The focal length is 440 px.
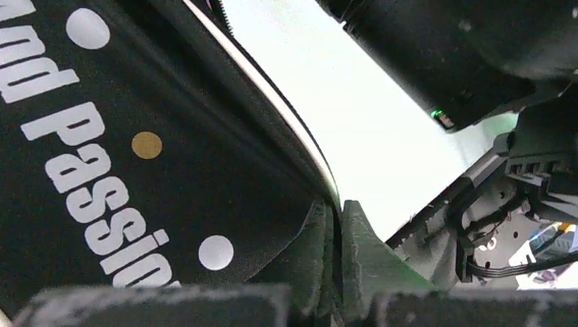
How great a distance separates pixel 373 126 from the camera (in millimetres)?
287

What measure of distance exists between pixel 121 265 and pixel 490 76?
15.9cm

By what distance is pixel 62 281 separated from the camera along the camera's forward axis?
0.614 feet

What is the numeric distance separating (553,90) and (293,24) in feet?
0.576

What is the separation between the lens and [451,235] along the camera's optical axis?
1.061ft

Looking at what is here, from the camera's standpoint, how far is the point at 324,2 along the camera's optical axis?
5.17 inches

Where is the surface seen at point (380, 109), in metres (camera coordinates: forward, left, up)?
(0.288, -0.062, 0.036)

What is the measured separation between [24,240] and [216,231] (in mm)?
72

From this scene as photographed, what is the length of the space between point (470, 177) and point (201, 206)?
22.5cm

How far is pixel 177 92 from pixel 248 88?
3.1 centimetres

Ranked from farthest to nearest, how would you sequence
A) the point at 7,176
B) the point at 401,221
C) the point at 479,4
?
the point at 401,221
the point at 7,176
the point at 479,4

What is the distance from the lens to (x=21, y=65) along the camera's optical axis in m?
0.183

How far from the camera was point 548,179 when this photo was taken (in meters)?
0.137

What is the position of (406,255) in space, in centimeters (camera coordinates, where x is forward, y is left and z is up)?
(30.6, -8.4, -6.6)

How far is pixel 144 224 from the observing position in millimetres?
193

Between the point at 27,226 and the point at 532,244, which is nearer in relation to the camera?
the point at 27,226

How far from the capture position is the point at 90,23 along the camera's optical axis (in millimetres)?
187

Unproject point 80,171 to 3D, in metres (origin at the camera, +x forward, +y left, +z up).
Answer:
(0.188, 0.083, -0.003)

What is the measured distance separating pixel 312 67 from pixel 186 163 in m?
0.106

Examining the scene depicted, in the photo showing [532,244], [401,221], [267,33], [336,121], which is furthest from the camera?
[532,244]

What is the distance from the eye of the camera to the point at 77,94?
18.8 cm

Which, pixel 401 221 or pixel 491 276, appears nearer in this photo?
pixel 401 221

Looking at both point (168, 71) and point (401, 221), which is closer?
point (168, 71)
